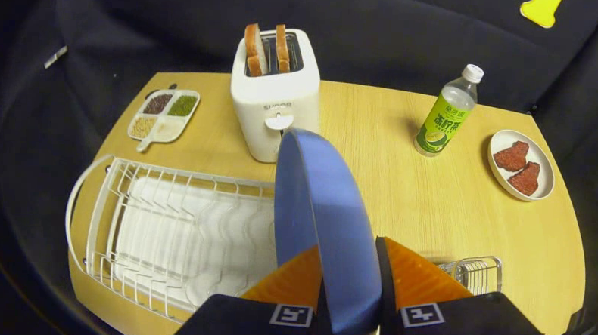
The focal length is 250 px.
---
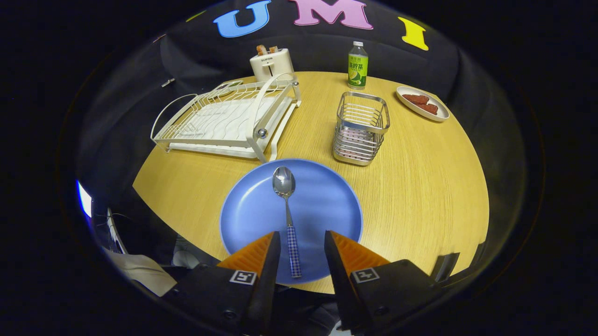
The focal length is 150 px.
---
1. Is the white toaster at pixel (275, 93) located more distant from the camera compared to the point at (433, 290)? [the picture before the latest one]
yes
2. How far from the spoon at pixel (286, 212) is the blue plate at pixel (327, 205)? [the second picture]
It comes to 5.5 cm.
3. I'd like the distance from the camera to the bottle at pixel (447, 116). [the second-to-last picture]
The depth is 32.8 cm.
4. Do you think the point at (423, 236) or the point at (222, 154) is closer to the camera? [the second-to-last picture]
The point at (423, 236) is nearer.
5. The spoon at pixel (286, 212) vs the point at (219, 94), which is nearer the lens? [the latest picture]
the spoon at pixel (286, 212)
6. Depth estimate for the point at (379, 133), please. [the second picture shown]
It's about 16.1 cm away.
